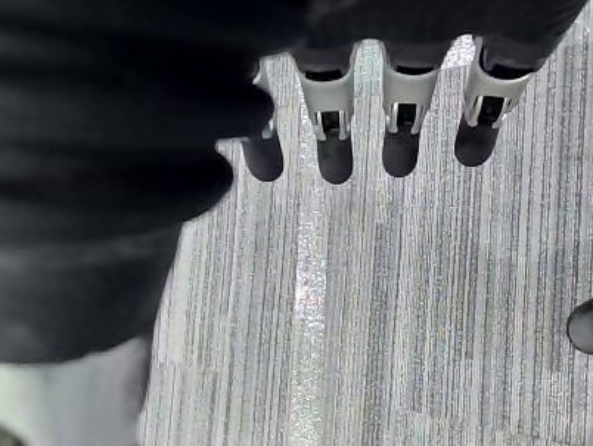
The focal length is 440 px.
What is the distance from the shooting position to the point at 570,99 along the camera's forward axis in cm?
56.3

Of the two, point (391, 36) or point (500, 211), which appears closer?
point (391, 36)

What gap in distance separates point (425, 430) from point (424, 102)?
581 mm

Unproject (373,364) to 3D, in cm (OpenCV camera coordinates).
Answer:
(11.6, 20.9, 64.7)

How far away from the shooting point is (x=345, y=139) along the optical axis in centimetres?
16.6

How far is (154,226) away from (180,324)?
0.811 m

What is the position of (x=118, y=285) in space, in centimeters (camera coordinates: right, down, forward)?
(-2.5, 0.9, 6.4)

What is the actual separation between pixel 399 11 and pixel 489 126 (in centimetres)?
8.1

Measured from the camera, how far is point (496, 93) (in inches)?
5.08

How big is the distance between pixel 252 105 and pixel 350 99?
3.59 inches

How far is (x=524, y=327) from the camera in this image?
56.0cm

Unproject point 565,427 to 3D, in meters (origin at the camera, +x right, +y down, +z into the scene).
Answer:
(0.338, 0.256, 0.529)

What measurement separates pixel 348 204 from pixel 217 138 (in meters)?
0.633

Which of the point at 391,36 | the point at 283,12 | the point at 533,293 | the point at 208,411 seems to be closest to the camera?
the point at 283,12

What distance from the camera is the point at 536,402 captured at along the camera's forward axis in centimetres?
54.6

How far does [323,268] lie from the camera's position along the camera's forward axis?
2.301ft

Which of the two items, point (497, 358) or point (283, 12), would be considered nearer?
point (283, 12)

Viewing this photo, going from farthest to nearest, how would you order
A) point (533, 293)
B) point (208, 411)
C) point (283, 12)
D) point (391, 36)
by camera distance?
1. point (208, 411)
2. point (533, 293)
3. point (391, 36)
4. point (283, 12)

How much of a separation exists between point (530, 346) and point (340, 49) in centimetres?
56.6

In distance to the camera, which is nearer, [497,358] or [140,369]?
[140,369]

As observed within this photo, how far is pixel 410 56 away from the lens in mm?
120

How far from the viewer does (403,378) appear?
0.626 meters

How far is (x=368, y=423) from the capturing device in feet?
2.113
